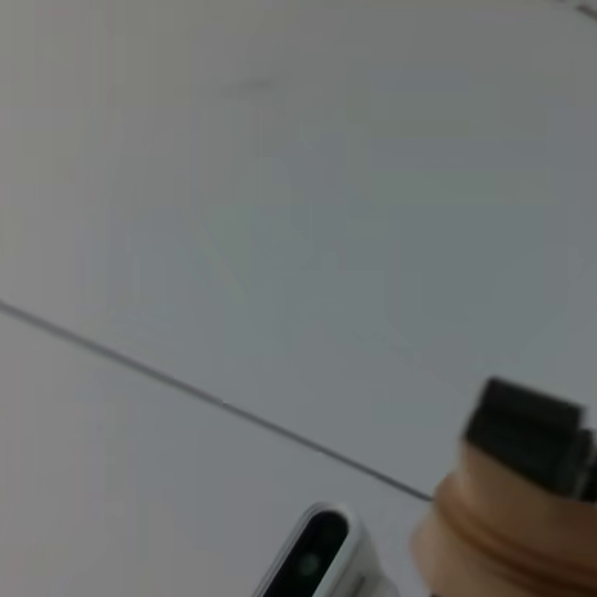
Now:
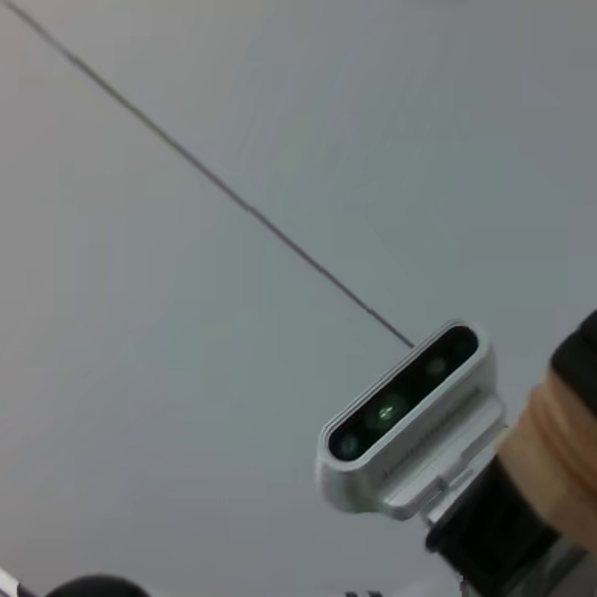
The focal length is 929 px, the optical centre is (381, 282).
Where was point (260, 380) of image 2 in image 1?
[170, 537]
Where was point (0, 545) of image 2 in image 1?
out of view
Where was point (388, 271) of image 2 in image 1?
[283, 376]
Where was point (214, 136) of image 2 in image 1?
[52, 279]
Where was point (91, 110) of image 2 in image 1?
out of view
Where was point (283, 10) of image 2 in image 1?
[96, 126]
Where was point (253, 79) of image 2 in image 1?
[80, 207]
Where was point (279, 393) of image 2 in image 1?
[195, 546]
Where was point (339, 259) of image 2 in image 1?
[225, 377]
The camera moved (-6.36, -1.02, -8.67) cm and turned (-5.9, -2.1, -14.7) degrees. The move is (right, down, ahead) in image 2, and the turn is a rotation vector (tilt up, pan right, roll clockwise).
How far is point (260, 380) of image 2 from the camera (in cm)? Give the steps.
Same point in image 1: (170, 537)
Lens distortion: small
Corrected for the turn = (170, 537) rotated by (5.9, 2.1, 14.7) degrees = (165, 381)
Parallax in x = 165 - 260 = -95 px
Pixels from centre = 165 - 381 = -216 px
Depth = (focal length * move right - pixels from centre * move ahead) / parallax = (929 * (-6.36) - (-216) * (-8.67)) / (-95) = (-5908.44 - 1872.72) / (-95) = -7781.16 / (-95) = 81.9 cm
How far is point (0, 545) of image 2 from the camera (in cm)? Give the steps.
Same point in image 1: out of view, so can't triangulate
Depth by eye: about 82.5 cm
